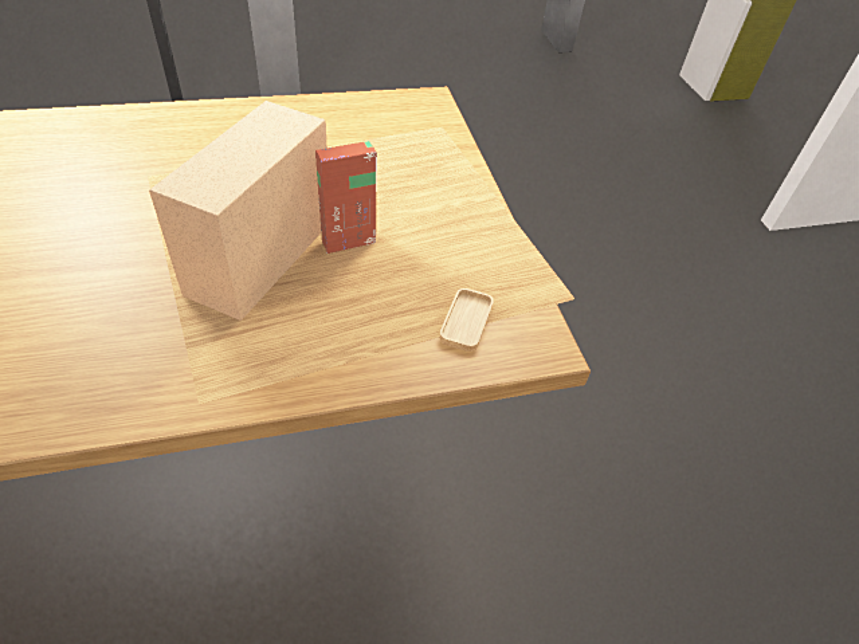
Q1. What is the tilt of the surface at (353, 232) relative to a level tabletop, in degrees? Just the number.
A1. 90

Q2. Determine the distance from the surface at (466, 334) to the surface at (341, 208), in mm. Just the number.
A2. 213

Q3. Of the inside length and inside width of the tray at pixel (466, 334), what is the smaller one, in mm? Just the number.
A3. 40

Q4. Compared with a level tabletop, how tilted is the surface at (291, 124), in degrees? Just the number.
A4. 0

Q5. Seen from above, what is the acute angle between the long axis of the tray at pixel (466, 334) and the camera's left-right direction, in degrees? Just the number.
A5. 72

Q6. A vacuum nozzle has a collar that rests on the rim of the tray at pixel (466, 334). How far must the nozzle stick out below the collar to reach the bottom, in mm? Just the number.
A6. 8

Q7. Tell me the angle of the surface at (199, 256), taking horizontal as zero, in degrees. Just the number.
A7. 90

